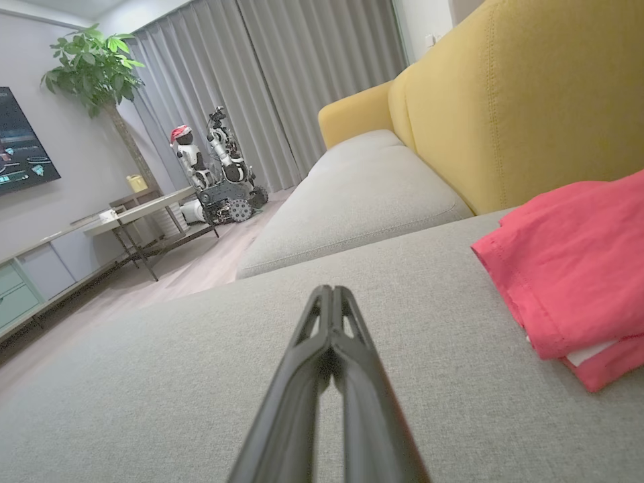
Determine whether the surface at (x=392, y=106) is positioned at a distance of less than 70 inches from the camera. Nope
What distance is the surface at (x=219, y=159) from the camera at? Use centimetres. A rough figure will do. About 299 centimetres
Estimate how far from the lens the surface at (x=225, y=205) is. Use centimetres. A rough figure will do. About 319 centimetres
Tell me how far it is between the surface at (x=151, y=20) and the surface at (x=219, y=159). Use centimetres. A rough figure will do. About 181 centimetres
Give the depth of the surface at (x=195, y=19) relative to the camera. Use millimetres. About 3498 millimetres
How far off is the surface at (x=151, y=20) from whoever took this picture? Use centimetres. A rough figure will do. About 350 centimetres
